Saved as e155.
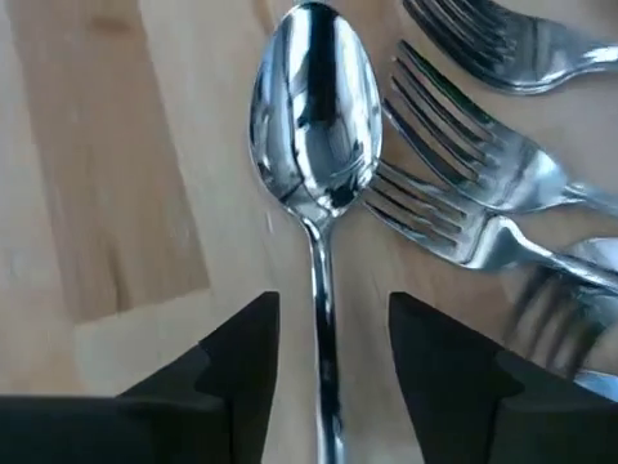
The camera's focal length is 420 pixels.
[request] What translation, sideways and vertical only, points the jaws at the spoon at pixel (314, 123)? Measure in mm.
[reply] left: 7, up: 46
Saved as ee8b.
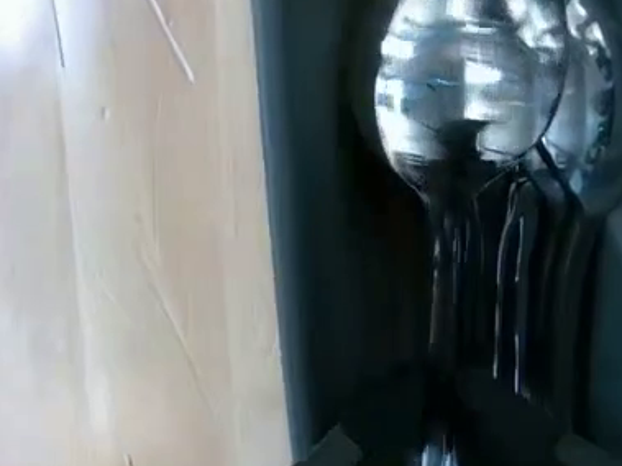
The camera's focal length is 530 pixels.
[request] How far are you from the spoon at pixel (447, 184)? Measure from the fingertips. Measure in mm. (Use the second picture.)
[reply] 40
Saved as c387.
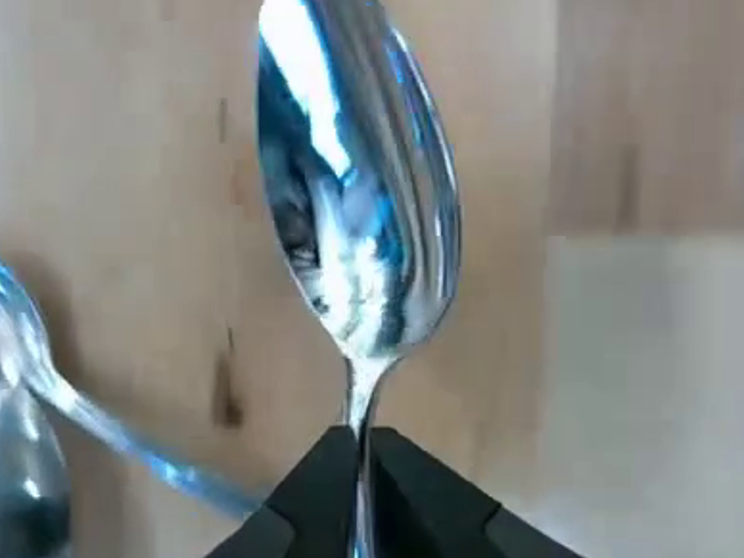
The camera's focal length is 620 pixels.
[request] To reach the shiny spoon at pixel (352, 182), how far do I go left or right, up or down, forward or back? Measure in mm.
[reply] left: 3, up: 45, forward: 10
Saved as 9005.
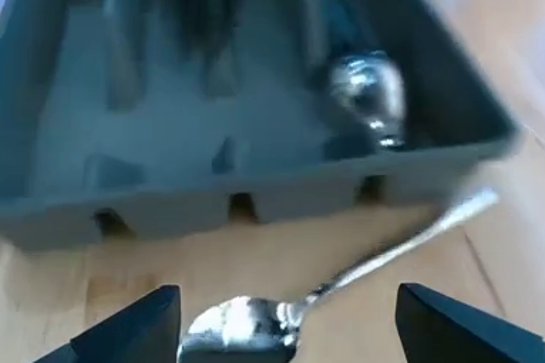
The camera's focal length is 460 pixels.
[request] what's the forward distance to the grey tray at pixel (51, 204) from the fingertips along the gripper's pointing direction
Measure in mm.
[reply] 75
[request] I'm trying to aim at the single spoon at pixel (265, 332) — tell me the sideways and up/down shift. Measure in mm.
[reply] left: 5, down: 45
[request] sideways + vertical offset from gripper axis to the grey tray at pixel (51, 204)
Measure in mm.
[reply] left: 88, up: 2
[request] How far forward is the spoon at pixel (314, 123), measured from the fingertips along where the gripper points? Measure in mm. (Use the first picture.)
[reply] 19
